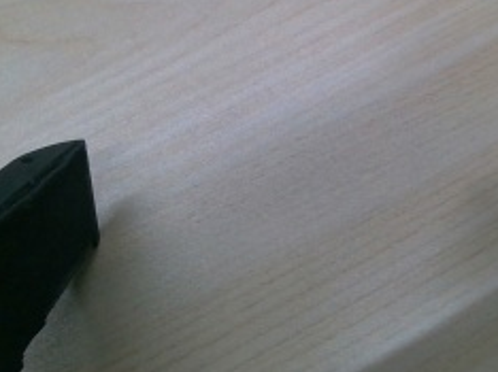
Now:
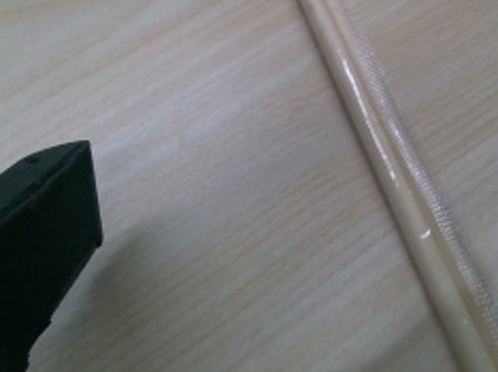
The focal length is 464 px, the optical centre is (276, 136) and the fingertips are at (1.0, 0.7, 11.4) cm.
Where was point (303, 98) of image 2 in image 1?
out of view
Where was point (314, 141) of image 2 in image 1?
out of view
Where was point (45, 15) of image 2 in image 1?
out of view
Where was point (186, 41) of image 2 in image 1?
out of view
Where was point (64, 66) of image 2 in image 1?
out of view
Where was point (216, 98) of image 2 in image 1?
[461, 30]
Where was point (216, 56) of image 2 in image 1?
out of view
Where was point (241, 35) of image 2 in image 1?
out of view
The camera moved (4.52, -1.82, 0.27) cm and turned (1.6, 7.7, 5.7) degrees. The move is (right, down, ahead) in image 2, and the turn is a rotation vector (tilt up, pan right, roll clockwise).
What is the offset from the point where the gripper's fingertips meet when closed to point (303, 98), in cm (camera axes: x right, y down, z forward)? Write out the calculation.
Same point in image 1: out of view, so can't triangulate
Estimated depth ≈ 12.7 cm
Right of the camera = (x - centre x) × depth / focal length = (303 - 276) × 12.7 / 464 = 0.7 cm
Down from the camera = (y - centre y) × depth / focal length = (98 - 136) × 12.7 / 464 = -1.0 cm
Offset = (right, down, depth) - fingertips = (0.7, -1.0, 12.7) - (1.0, 0.7, 11.4) = (-0.3, -1.7, 1.3) cm
Between the fingers? no
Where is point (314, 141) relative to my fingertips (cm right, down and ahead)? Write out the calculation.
Same point in image 1: out of view, so can't triangulate
Estimated depth ≈ 12.1 cm
Right of the camera = (x - centre x) × depth / focal length = (314 - 276) × 12.1 / 464 = 1.0 cm
Down from the camera = (y - centre y) × depth / focal length = (141 - 136) × 12.1 / 464 = 0.1 cm
Offset = (right, down, depth) - fingertips = (1.0, 0.1, 12.1) - (1.0, 0.7, 11.4) = (0.0, -0.6, 0.7) cm
Between the fingers? maybe
